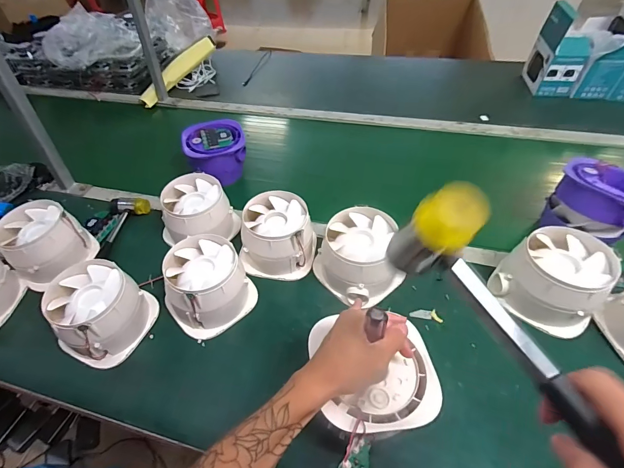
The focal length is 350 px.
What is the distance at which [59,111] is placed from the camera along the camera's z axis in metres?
0.897

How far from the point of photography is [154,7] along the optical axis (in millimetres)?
1022

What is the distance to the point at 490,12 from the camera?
213.1 centimetres

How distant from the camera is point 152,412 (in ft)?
1.500

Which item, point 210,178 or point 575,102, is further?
point 575,102

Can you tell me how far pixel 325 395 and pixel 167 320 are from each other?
0.314 metres

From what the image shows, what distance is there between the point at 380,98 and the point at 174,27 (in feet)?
2.380

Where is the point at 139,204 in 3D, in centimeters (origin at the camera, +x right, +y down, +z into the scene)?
(-35.4, -6.0, 67.9)

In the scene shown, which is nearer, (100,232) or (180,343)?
(180,343)

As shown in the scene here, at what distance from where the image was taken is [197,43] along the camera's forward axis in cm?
109.9

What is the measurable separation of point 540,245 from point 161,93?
3.231 feet

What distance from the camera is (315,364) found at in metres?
0.366

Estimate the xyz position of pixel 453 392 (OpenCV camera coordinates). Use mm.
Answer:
(189, 217, 501)

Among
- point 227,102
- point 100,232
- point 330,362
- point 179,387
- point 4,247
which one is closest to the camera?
point 330,362

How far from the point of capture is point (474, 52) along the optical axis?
147.9 centimetres

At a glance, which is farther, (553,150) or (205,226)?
(553,150)

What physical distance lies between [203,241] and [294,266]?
16.1cm

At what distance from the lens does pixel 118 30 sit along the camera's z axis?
3.426 ft

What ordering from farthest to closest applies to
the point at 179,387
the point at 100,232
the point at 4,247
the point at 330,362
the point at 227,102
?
the point at 227,102 → the point at 100,232 → the point at 4,247 → the point at 179,387 → the point at 330,362

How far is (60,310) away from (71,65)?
2.605ft

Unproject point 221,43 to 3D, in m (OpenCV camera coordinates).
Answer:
(-0.665, -1.377, 2.471)

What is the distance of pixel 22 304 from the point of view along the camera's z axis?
557 mm

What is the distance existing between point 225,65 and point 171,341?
937mm
